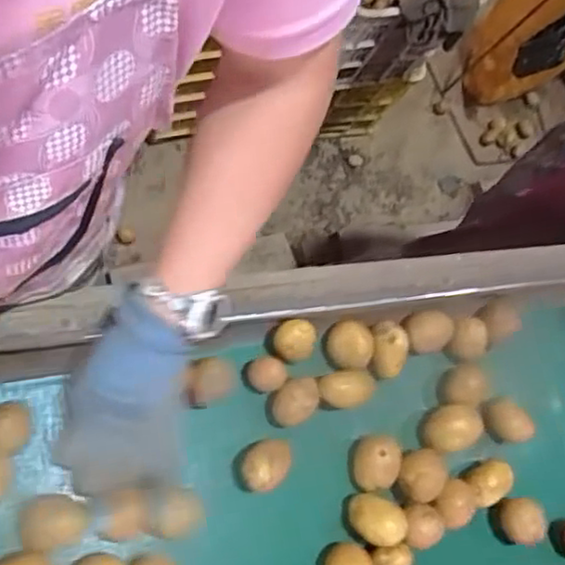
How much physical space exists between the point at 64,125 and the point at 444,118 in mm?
2308

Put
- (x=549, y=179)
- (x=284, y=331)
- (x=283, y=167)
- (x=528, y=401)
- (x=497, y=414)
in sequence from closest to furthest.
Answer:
(x=283, y=167), (x=284, y=331), (x=497, y=414), (x=528, y=401), (x=549, y=179)

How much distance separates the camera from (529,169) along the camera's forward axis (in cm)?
111.0

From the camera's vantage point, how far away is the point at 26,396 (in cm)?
54.9

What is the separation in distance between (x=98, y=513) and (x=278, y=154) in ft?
1.07

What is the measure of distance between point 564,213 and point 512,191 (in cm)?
17.5

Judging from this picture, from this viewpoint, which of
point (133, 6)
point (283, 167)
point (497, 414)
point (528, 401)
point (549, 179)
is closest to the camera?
point (133, 6)

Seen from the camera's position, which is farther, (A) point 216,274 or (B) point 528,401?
(B) point 528,401

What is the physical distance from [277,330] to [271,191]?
0.659 ft

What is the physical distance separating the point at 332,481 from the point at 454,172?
6.286ft

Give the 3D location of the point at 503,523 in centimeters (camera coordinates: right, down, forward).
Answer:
(23.5, 26.0, 73.0)

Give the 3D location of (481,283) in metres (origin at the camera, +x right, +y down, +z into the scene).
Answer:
(0.212, 0.002, 0.742)

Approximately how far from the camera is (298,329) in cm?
65.6

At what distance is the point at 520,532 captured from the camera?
28.17 inches

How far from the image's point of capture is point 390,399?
0.75 m

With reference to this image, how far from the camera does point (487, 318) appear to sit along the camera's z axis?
30.13 inches

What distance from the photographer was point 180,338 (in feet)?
1.71

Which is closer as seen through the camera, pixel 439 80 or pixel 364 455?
pixel 364 455

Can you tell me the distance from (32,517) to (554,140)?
3.061 feet

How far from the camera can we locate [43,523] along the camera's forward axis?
51.8 centimetres

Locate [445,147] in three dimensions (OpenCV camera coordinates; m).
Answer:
(0.577, -0.482, 2.465)

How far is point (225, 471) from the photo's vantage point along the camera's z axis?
0.71 meters

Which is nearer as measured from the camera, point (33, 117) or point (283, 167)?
point (33, 117)
